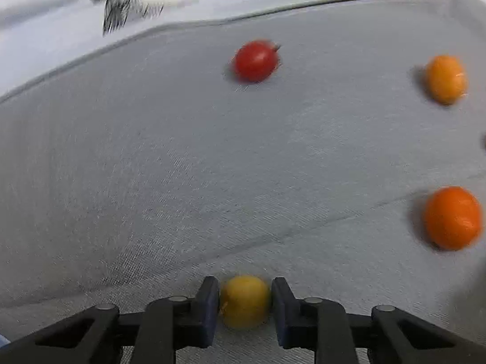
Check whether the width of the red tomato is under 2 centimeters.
No
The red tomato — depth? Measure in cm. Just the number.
21.7
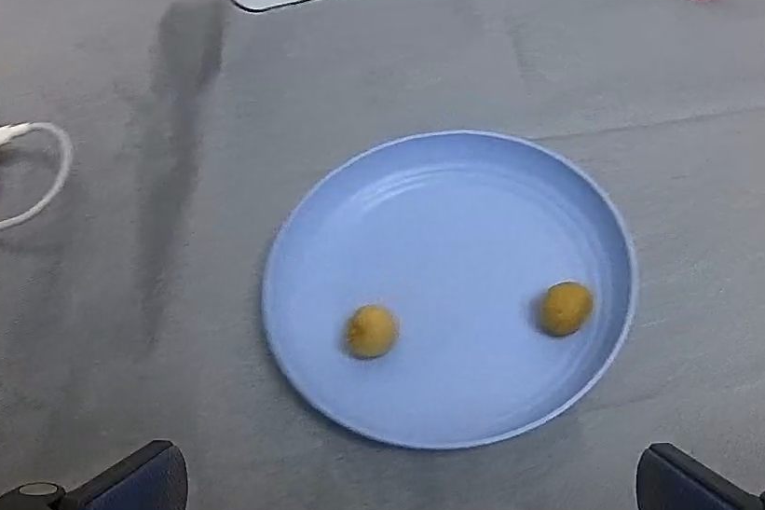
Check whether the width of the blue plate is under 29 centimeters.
Yes
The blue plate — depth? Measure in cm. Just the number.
41.5
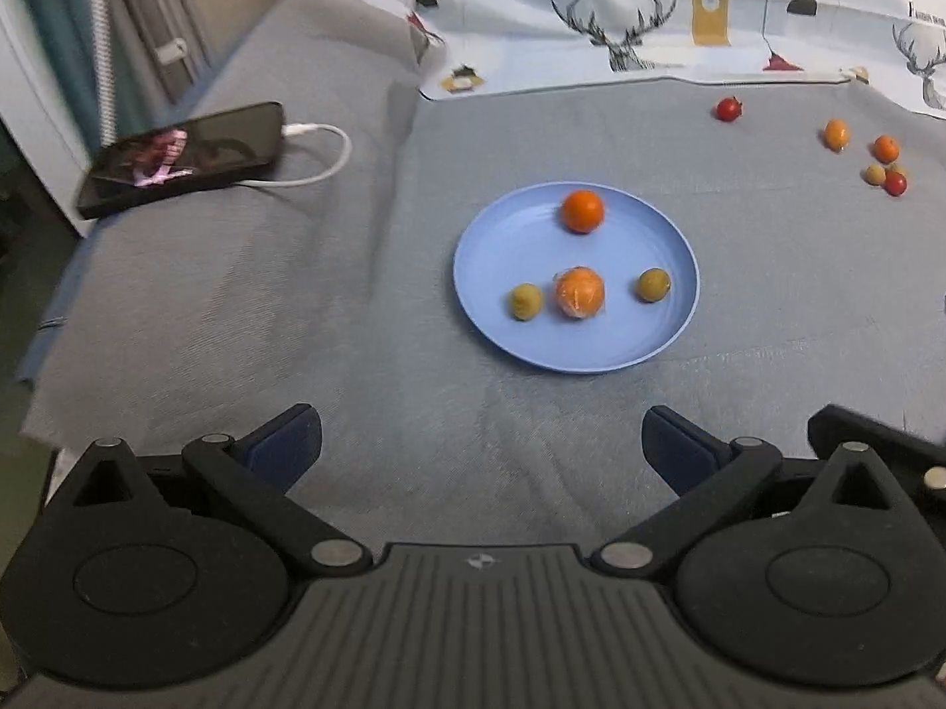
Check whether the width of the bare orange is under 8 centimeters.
Yes
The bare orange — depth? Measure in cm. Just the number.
41.3
